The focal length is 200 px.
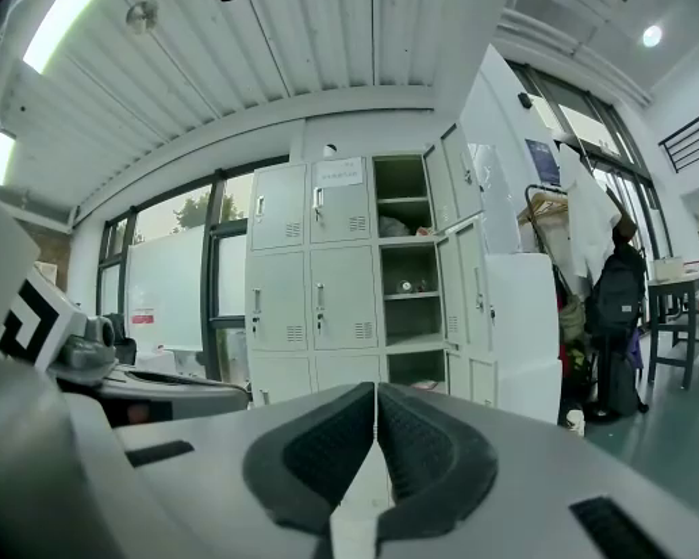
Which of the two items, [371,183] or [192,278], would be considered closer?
[371,183]

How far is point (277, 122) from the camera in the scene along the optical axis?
1.500 metres

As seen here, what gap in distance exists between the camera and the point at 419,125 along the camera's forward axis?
138.7cm

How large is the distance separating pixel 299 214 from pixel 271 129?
1295 millimetres

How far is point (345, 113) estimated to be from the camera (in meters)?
1.487

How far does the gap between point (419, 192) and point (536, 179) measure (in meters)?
1.134

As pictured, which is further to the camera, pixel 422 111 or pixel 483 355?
pixel 422 111

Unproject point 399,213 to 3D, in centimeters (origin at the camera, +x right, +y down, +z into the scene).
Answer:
(25.5, -34.7, 101.0)

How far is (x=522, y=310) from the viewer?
66.7cm

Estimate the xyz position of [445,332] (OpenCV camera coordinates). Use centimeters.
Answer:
(38.7, 21.7, 75.8)

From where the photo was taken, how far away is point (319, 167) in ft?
3.047

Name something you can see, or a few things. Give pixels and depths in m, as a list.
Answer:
- open doors (475,293): 0.587 m

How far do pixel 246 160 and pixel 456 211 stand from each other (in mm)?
2009

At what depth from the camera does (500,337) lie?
0.670 meters

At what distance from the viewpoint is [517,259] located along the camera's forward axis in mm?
695

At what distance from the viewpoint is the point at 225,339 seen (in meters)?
1.724

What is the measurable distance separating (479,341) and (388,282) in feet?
2.259
